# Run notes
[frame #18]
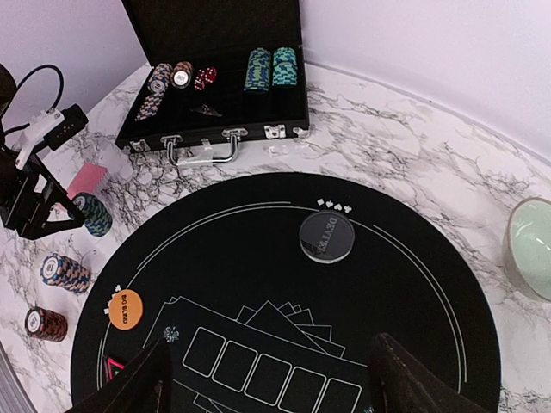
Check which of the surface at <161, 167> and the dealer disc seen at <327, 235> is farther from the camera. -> the surface at <161, 167>
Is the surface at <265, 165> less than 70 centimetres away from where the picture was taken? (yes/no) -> yes
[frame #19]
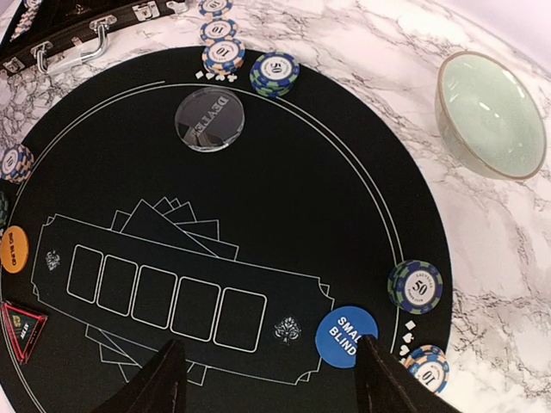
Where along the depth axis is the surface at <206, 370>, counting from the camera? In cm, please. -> approximately 20.3 centimetres
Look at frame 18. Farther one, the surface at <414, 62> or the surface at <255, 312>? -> the surface at <414, 62>
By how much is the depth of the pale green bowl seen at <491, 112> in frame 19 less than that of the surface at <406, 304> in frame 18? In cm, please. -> 5.5 centimetres
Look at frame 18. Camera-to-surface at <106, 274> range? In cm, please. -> approximately 33.5 centimetres
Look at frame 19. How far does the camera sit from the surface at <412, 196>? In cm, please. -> approximately 22.9 centimetres
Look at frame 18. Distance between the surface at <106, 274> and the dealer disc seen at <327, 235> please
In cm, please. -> approximately 27.7 centimetres
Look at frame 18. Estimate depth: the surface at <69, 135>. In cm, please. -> approximately 26.8 centimetres
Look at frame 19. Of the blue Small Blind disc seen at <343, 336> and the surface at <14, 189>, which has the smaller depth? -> the blue Small Blind disc seen at <343, 336>
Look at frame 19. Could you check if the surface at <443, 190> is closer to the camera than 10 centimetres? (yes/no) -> no
